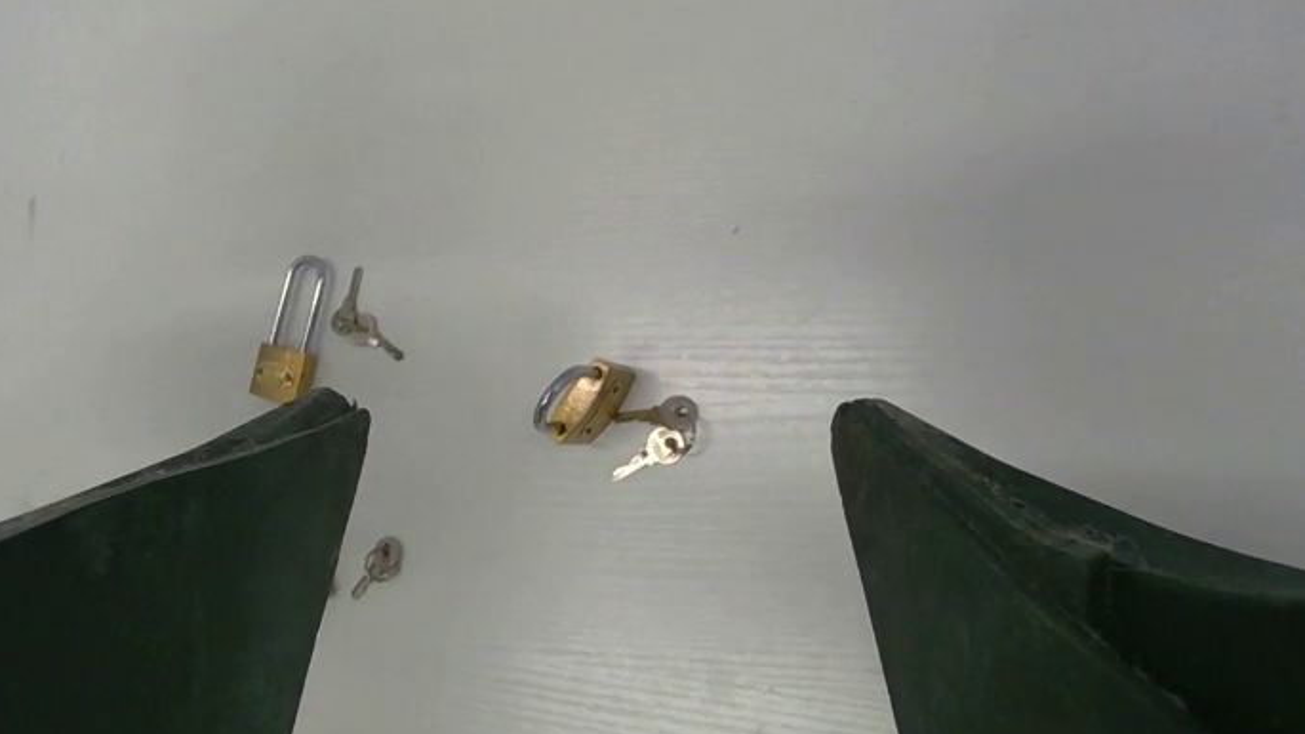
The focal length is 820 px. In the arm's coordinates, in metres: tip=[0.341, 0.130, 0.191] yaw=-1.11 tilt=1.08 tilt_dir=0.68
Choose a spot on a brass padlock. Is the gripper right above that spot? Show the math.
Brass padlock: at (587, 391)
Spot straight below the gripper: (779, 434)
Gap right in the image ~ -0.071 m
Gap up in the image ~ 0.016 m
Image right, in the arm's axes = (cos(yaw), sin(yaw)) = (cos(-1.11), sin(-1.11)) = (0.445, -0.896)
Image up, in the arm's axes = (-sin(yaw), cos(yaw)) = (0.896, 0.445)
Move = gap right * image right + gap up * image up = -0.071 * (0.445, -0.896) + 0.016 * (0.896, 0.445) = (-0.017, 0.071) m
Goal = tip + move = (0.341, 0.130) + (-0.017, 0.071) = (0.324, 0.201) m
Length of the move = sqrt((-0.017)**2 + 0.071**2) = 0.073 m
Lined up (within 0.02 m)? 0.073 >= 0.02, so no
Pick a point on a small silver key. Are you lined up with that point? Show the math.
Small silver key: at (385, 553)
Spot straight below the gripper: (779, 434)
Gap right in the image ~ -0.181 m
Gap up in the image ~ -0.054 m
Image right, in the arm's axes = (cos(yaw), sin(yaw)) = (cos(-1.11), sin(-1.11)) = (0.445, -0.896)
Image up, in the arm's axes = (-sin(yaw), cos(yaw)) = (0.896, 0.445)
Move = gap right * image right + gap up * image up = -0.181 * (0.445, -0.896) + (-0.054) * (0.896, 0.445) = (-0.129, 0.138) m
Goal = tip + move = (0.341, 0.130) + (-0.129, 0.138) = (0.212, 0.268) m
Length of the move = sqrt((-0.129)**2 + 0.138**2) = 0.189 m
Lined up (within 0.02 m)? 0.189 >= 0.02, so no
